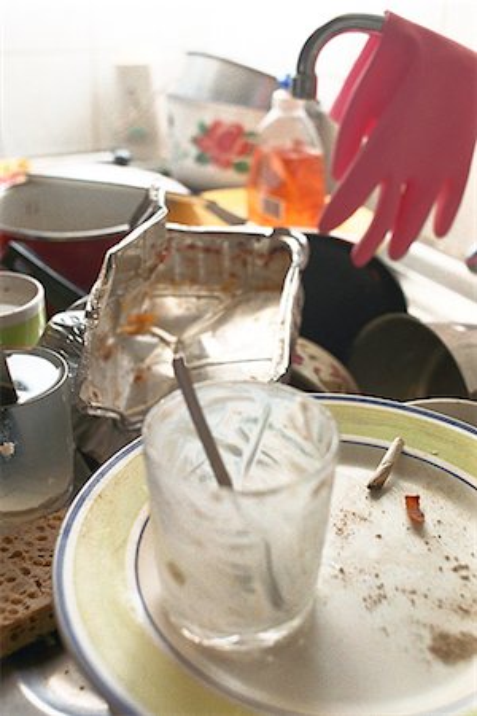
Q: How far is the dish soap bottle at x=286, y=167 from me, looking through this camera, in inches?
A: 74
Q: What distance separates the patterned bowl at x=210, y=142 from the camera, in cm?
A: 206
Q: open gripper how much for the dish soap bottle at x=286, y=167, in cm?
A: 9
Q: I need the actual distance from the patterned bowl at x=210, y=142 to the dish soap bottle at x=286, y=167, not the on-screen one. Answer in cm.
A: 22
